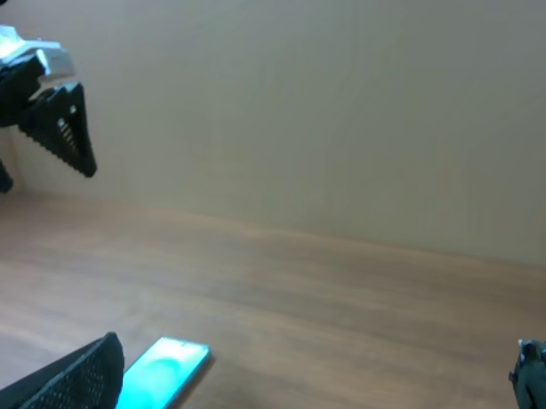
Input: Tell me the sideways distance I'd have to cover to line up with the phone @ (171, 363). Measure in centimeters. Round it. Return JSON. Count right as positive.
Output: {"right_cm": -15}
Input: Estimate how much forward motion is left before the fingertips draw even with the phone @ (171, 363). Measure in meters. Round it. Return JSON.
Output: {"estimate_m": 0.24}
